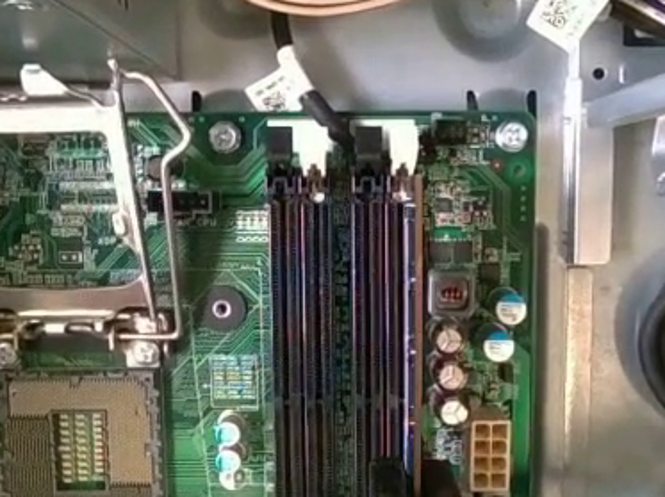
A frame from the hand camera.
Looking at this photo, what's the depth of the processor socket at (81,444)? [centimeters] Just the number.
18.4
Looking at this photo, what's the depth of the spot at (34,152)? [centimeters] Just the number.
17.9
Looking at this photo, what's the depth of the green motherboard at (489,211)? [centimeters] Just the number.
17.9
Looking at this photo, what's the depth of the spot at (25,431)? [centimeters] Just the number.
18.3
